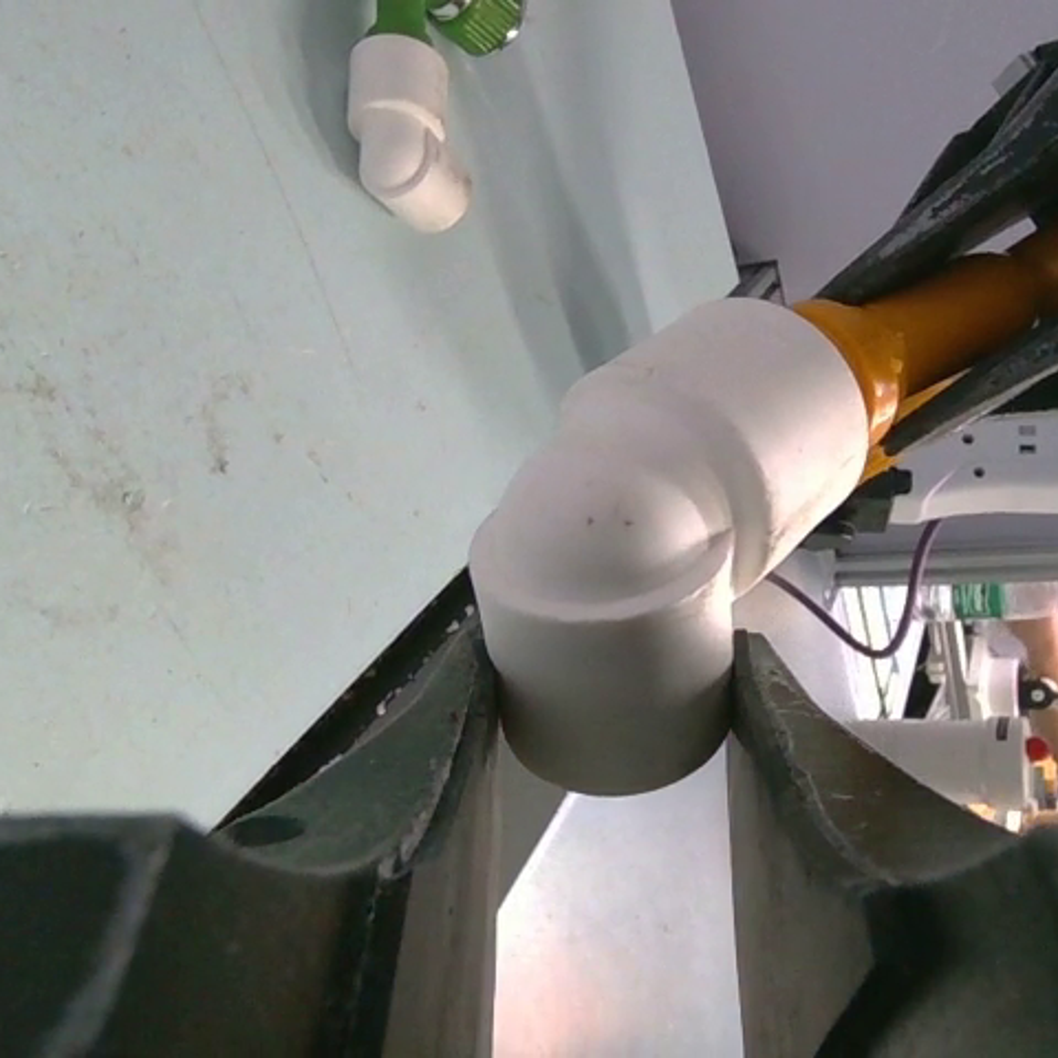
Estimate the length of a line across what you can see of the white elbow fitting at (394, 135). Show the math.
Actual size ≈ 3.2 cm
Edges: (359, 143), (443, 125)
Size in pixels = √((443 - 359)² + (143 - 125)²) = 86 px
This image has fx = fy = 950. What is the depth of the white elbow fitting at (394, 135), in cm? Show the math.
Depth = focal length · actual size / size in pixels = 950 · 3.2 / 86 = 35.3 cm
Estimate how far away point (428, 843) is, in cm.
7.7
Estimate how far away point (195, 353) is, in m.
0.30
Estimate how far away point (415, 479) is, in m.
0.40
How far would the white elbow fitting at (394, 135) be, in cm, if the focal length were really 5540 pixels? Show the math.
Depth = focal length · actual size / size in pixels = 5540 · 3.2 / 86 = 206.1 cm
